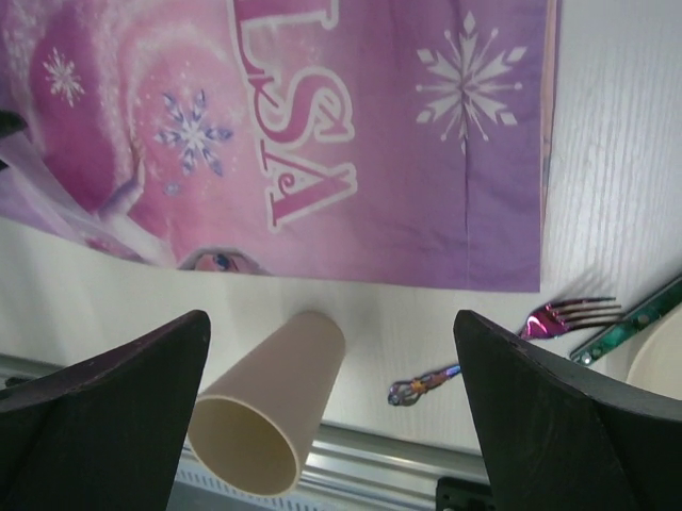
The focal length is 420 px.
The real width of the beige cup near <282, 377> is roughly 7.5 cm.
